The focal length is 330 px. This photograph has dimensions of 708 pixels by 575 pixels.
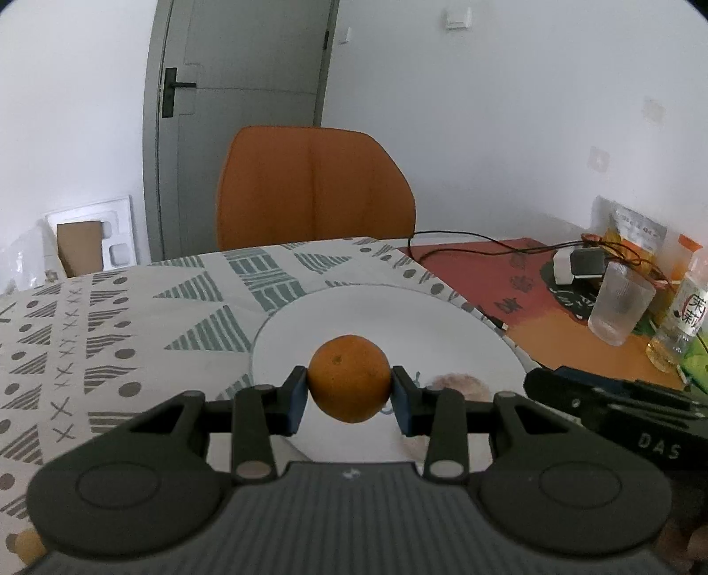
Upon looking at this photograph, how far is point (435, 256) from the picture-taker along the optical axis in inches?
20.22

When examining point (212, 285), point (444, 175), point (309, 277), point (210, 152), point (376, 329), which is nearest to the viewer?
point (376, 329)

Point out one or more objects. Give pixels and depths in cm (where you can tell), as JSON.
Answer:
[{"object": "bottle", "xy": [684, 309]}, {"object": "charger", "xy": [575, 265], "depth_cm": 48.1}, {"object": "white plate", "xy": [376, 309], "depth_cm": 29.8}, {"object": "peach", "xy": [456, 385]}, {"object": "ribbed glass", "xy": [620, 309]}, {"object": "patterned cloth", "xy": [111, 336], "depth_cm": 23.9}]

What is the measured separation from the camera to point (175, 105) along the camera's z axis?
1116mm

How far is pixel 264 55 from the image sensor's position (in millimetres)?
1199

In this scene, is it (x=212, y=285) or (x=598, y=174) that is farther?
(x=598, y=174)

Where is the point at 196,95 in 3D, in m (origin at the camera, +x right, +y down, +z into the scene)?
(-0.686, -0.888, 1.144)

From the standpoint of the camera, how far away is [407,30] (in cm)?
91.7

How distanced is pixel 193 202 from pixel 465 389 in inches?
60.12

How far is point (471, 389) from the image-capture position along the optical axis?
0.760ft

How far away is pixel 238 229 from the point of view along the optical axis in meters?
0.572

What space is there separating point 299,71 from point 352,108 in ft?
1.216

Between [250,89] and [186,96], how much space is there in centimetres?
30.2

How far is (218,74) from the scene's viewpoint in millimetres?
1145

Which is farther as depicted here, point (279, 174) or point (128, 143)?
point (128, 143)

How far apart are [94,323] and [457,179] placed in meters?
0.985

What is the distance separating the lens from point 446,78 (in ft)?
2.820

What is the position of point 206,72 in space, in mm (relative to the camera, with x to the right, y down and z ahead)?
(-642, -991, 1109)
